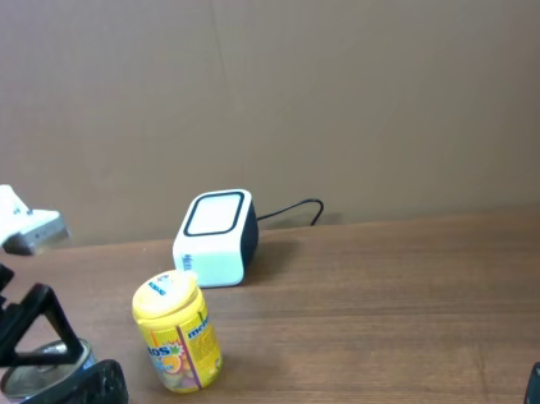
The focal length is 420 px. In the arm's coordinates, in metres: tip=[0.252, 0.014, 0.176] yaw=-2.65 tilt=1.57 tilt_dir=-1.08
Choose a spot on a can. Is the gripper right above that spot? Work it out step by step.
Can: at (169, 308)
Going straight down, the gripper lands: below the picture
Error right in the picture ~ -0.141 m
Error up in the picture ~ 0.198 m
Picture right, in the arm's axes = (cos(yaw), sin(yaw)) = (cos(-2.65), sin(-2.65)) = (-0.882, -0.472)
Picture up, in the arm's axes = (-sin(yaw), cos(yaw)) = (0.472, -0.882)
Move = error right * picture right + error up * picture up = -0.141 * (-0.882, -0.472) + 0.198 * (0.472, -0.882) = (0.218, -0.108) m
Goal = tip + move = (0.252, 0.014) + (0.218, -0.108) = (0.470, -0.094) m
Distance to move = sqrt(0.218**2 + (-0.108)**2) = 0.243 m
Lined up (within 0.02 m)? 0.243 >= 0.02, so no
